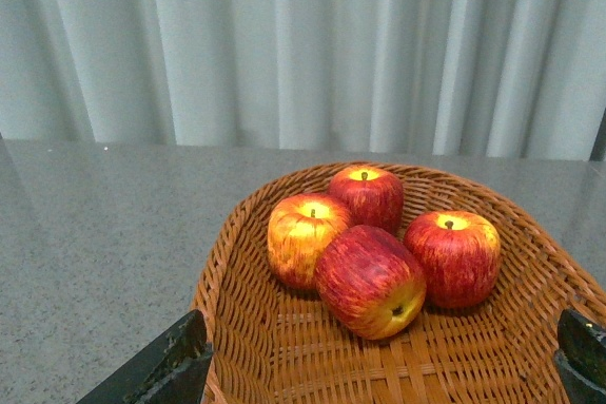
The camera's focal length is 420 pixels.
From the hand's current position, the wicker basket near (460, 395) is to the right.
Measured from the fingertips, the apple near (371, 284) is six inches away.
In the camera picture, the jaws need to travel toward the wicker basket by going down.
